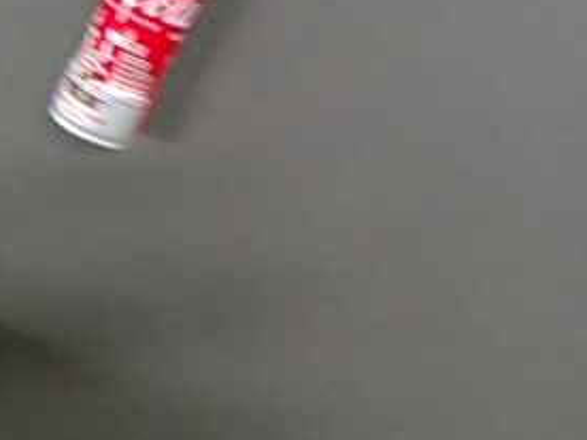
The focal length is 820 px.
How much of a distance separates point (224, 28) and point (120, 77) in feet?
0.252

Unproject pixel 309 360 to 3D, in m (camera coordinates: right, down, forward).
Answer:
(0.012, 0.099, 0.582)

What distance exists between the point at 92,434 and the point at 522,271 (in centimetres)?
33.0

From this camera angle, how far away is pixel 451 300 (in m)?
0.564

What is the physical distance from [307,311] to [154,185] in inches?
5.32

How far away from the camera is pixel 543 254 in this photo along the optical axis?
551 mm

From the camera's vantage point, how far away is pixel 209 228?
1.802ft

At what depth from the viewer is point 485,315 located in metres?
0.567

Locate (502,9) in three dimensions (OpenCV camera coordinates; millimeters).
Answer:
(129, -130, 495)

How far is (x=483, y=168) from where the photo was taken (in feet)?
1.740

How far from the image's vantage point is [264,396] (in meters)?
0.593

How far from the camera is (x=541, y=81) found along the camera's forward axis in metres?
0.510

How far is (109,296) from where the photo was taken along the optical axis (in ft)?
1.865

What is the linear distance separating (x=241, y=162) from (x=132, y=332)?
5.75 inches

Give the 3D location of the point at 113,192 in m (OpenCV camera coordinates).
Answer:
(-0.117, -0.019, 0.543)

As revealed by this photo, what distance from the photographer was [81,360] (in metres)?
0.586

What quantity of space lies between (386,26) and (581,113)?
0.455 ft

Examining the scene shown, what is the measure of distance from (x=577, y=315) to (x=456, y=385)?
9.9 centimetres
